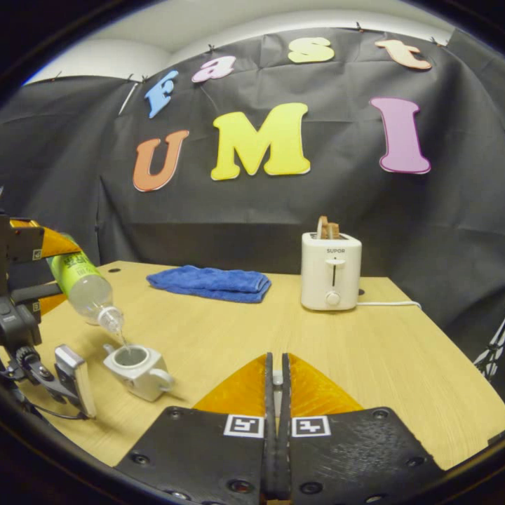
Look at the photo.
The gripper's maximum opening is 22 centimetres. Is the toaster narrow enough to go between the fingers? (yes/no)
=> yes
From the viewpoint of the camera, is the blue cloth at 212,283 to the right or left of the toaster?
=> left
